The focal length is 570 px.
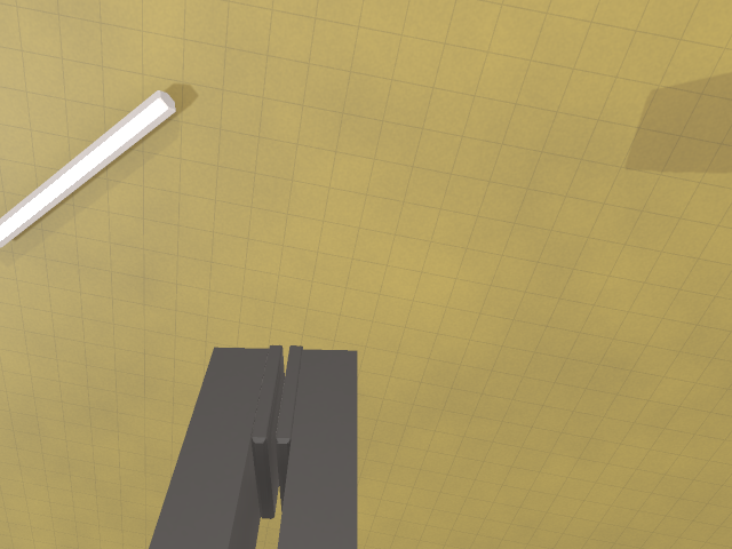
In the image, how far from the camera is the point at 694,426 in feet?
0.587

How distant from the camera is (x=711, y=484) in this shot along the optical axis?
0.192 metres

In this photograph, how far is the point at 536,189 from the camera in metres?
0.141

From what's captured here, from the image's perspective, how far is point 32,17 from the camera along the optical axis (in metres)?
0.123

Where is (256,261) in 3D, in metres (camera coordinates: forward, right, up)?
(0.154, -0.030, 0.004)

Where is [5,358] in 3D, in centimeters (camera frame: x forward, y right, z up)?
(17.6, -11.6, -2.7)

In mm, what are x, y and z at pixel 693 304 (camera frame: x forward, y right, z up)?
(157, 86, -8)

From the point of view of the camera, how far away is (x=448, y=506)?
20.4 cm

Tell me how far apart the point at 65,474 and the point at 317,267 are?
0.440 feet

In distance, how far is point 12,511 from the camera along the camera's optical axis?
0.715ft

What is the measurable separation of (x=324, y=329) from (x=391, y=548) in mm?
105

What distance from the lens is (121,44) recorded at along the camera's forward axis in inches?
4.94

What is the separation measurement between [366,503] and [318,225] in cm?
11.2

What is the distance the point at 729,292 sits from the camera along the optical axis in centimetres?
15.4

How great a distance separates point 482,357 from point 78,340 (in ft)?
0.403

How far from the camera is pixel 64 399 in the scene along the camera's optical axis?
184mm

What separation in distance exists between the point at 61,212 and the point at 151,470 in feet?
0.337

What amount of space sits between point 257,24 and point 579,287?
0.104 metres
